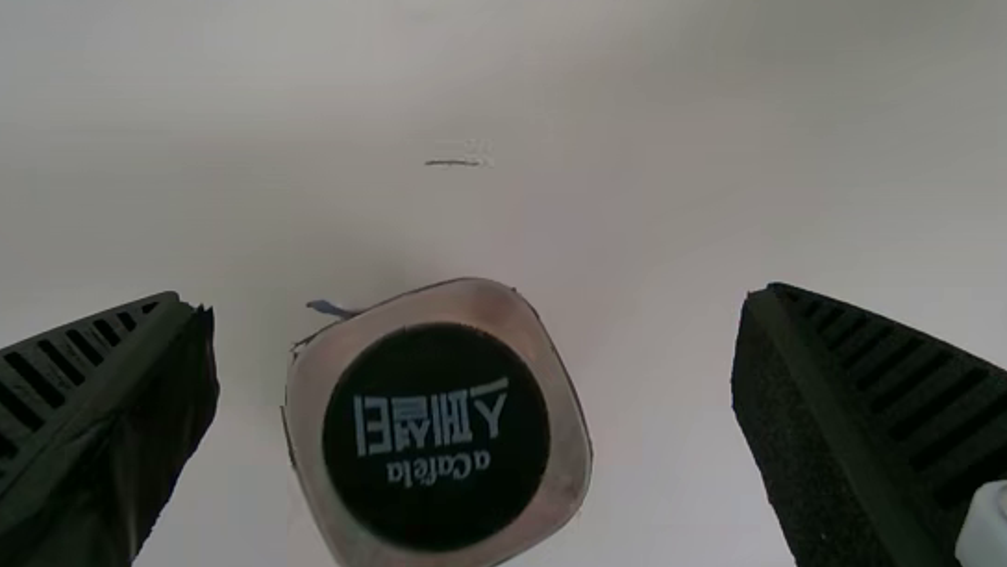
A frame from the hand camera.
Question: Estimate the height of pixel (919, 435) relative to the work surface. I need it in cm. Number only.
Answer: 21.1

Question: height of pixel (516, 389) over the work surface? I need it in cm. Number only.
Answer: 16.2

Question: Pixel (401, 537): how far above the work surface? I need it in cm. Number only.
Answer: 16.3

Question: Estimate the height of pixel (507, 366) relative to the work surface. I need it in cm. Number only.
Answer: 16.2

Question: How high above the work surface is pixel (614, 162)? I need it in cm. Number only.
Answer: 0.0

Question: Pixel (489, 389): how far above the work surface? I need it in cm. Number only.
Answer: 16.3

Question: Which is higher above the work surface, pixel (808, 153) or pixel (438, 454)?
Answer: pixel (438, 454)

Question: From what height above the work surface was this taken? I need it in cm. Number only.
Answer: 28.9

